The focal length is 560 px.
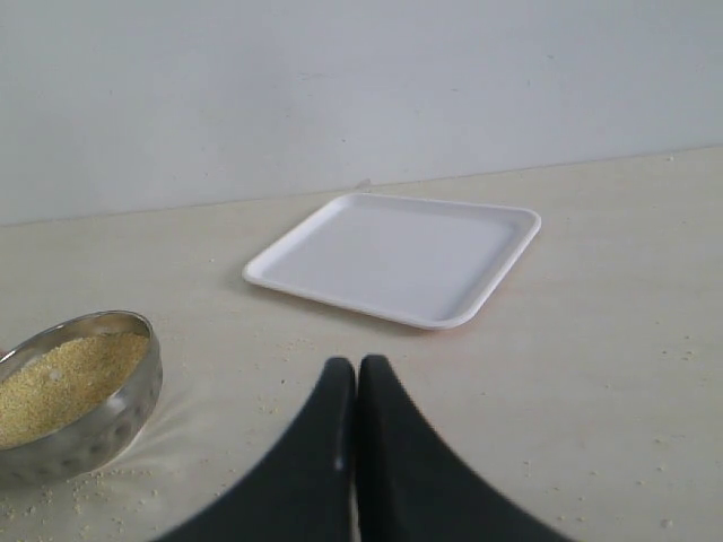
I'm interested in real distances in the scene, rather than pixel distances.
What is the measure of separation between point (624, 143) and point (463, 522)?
636mm

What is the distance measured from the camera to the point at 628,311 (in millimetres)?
412

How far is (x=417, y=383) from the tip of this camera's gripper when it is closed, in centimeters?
28.7

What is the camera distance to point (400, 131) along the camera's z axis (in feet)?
2.168

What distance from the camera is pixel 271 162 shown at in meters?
0.720

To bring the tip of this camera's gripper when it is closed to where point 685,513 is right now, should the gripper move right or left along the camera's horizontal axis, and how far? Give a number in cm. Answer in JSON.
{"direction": "right", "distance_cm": 16.2}

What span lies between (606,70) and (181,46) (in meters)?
0.470

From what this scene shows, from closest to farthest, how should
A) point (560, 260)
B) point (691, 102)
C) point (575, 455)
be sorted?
point (575, 455) → point (560, 260) → point (691, 102)

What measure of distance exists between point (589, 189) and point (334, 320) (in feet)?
0.997

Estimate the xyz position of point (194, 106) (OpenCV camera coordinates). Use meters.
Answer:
(-0.204, -0.174, 0.697)

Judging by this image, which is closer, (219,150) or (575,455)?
(575,455)

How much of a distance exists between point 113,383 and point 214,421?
79 millimetres

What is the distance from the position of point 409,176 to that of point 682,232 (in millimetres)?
310

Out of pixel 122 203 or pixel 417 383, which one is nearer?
pixel 417 383

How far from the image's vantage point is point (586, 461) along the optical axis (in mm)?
315

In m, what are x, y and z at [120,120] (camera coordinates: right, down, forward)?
(-0.310, -0.164, 0.730)

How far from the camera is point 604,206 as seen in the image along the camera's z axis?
0.546 meters

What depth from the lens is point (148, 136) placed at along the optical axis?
2.414 feet

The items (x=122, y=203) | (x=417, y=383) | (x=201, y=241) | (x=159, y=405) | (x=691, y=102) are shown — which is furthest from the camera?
(x=122, y=203)

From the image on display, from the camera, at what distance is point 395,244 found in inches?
22.32

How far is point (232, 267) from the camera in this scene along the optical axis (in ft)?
2.012

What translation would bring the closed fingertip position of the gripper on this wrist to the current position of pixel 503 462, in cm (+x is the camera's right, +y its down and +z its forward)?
(8.5, 9.4, 20.6)

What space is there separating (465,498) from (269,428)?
346 millimetres

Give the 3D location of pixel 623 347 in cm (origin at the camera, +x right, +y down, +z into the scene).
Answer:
(18.0, 6.9, 38.2)

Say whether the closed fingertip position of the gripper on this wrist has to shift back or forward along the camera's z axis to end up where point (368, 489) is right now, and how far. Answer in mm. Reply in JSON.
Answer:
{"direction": "back", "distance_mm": 31}

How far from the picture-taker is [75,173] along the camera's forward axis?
0.796 metres

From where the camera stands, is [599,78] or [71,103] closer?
[599,78]
